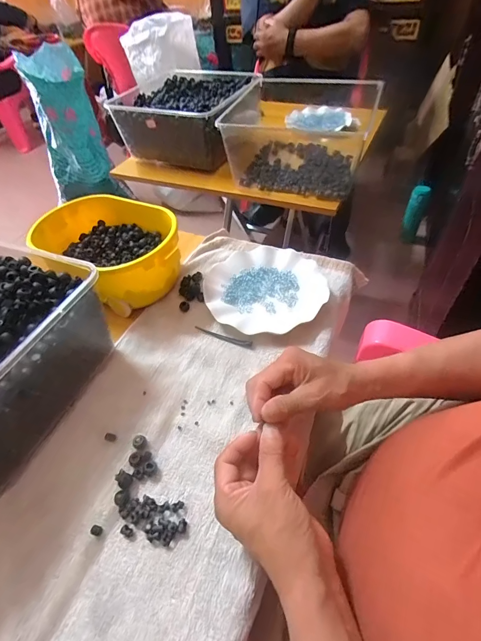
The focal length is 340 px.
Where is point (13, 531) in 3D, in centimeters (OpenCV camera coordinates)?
(-23.5, 21.9, 35.3)

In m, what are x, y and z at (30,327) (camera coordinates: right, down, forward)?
(-0.233, 0.008, 0.377)

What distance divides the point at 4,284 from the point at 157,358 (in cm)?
20.3

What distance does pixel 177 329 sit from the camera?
505 mm

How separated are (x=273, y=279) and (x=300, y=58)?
110.3cm

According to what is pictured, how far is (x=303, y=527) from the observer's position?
266 millimetres

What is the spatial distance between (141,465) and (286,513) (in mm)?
183

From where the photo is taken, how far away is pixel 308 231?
4.627 feet

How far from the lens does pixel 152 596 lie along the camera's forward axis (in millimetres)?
304

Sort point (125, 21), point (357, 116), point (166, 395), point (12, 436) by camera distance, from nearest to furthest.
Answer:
1. point (12, 436)
2. point (166, 395)
3. point (357, 116)
4. point (125, 21)

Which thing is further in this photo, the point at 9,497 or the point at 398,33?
the point at 398,33

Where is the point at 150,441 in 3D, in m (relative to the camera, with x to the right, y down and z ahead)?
(-0.105, 0.141, 0.398)

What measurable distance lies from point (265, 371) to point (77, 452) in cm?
24.4

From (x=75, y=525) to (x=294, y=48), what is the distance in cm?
147.8

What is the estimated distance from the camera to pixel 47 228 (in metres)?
0.56

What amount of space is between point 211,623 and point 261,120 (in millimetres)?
1174

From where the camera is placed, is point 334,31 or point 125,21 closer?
point 334,31

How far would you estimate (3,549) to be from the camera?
0.34 metres

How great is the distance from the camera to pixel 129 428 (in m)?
0.41

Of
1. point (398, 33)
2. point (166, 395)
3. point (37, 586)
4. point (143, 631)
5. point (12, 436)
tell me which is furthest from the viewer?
point (398, 33)

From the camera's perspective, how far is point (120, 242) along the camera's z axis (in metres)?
0.58

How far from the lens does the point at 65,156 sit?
143.7cm

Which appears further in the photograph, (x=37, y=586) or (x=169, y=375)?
(x=169, y=375)
